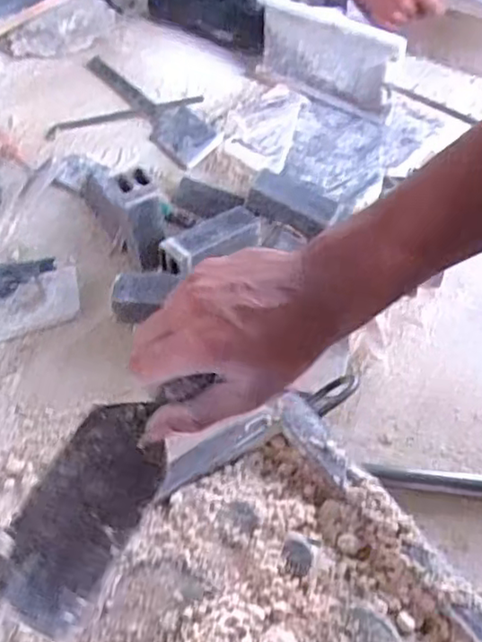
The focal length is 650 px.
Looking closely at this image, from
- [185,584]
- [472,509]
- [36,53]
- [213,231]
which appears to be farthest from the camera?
[36,53]

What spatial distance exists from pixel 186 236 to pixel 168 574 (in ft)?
1.231

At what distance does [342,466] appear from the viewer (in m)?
0.440

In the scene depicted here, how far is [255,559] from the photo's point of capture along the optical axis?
0.406 m

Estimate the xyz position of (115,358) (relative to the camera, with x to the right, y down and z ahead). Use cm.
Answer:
(-12.8, 3.8, 65.8)

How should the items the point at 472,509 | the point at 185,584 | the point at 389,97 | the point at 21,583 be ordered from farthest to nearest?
the point at 389,97 → the point at 472,509 → the point at 185,584 → the point at 21,583

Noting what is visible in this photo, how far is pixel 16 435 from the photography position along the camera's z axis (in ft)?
1.991

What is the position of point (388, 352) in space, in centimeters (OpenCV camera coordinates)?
(14.4, 3.1, 64.5)

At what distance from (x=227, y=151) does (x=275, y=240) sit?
0.454m

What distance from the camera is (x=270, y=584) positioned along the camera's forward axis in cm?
39.6

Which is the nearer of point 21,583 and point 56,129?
point 21,583

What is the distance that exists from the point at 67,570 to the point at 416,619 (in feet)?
0.662

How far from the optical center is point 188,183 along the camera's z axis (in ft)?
2.570

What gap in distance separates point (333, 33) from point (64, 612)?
0.746 m

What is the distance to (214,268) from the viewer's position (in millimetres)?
360

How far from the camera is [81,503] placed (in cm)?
35.3

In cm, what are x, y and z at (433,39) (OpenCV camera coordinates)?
(27.1, -39.8, 91.7)

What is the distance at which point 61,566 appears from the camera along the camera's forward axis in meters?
0.343

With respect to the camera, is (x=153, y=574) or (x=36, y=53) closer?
(x=153, y=574)

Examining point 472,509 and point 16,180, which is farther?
point 16,180

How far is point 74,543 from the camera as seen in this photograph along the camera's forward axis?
0.349 metres

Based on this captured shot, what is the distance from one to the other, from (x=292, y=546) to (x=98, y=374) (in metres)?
0.306

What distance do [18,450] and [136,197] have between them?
27.0cm
